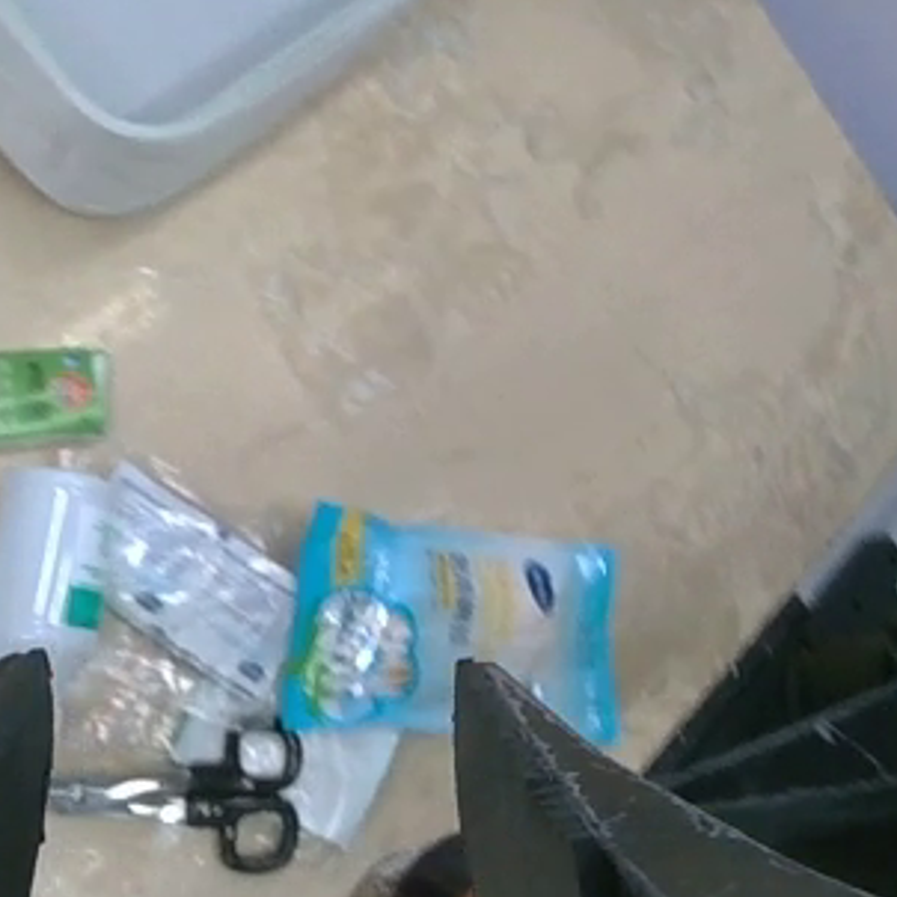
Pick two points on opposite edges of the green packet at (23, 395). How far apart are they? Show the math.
True size ≈ 3.8 cm
Edge pixels: (21, 352), (26, 449)
Size in the image = √((26 - 21)² + (449 - 352)²) = 97 px
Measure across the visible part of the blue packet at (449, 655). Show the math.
True size ≈ 8.7 cm
Edge pixels: (447, 729), (455, 530)
Size in the image = √((455 - 447)² + (729 - 530)²) = 199 px
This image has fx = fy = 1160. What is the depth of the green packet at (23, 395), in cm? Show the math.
Distance = focal length · true size / size in the image = 1160 · 3.8 / 97 = 45.4 cm
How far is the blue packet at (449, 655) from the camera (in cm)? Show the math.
Distance = focal length · true size / size in the image = 1160 · 8.7 / 199 = 50.7 cm
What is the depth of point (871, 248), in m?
0.68
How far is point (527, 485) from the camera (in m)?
0.55
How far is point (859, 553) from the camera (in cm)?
62.6
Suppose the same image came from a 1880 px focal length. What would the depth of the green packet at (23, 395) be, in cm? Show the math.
Distance = focal length · true size / size in the image = 1880 · 3.8 / 97 = 73.6 cm
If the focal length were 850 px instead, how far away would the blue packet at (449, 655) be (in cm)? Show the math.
Distance = focal length · true size / size in the image = 850 · 8.7 / 199 = 37.2 cm
